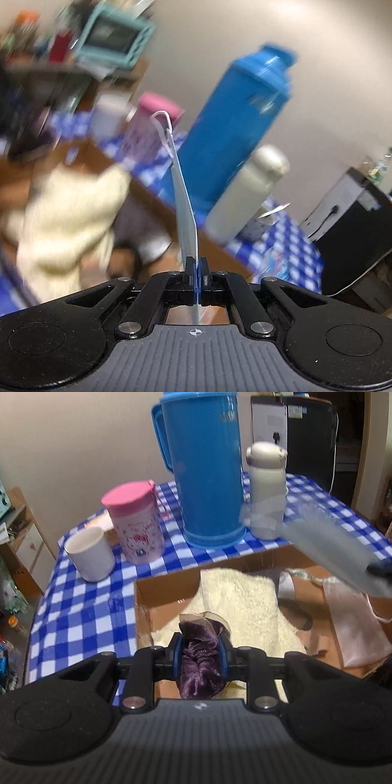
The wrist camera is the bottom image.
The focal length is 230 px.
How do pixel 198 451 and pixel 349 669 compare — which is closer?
pixel 349 669

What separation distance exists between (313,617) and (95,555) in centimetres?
37.0

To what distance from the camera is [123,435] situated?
0.806 meters

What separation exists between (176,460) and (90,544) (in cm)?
20.3

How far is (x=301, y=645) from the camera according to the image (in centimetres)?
22.1

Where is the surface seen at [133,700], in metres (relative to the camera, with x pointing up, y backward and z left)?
(-0.035, -0.062, 0.020)

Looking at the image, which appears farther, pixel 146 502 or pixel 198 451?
pixel 146 502

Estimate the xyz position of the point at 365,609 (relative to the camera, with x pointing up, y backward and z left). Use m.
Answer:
(-0.033, -0.258, -0.247)

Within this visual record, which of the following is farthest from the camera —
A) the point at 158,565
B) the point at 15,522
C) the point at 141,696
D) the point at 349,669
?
the point at 15,522

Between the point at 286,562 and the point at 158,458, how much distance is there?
893 mm

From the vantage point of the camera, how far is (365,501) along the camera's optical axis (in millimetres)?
1539

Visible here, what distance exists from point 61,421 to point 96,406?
17.0cm

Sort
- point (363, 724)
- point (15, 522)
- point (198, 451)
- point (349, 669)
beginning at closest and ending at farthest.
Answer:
point (363, 724), point (349, 669), point (198, 451), point (15, 522)

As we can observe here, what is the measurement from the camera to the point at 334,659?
0.782ft

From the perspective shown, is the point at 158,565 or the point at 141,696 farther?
the point at 158,565

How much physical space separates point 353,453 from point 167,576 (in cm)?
385.2

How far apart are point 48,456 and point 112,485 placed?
0.380 m

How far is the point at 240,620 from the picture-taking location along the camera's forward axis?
0.235 meters

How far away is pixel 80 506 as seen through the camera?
0.984 meters

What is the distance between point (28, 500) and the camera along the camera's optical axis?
0.849 meters

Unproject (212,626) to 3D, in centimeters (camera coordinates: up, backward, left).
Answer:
(-2.5, -14.5, -1.1)

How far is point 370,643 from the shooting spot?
0.224 meters

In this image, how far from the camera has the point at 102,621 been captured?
33.9 cm
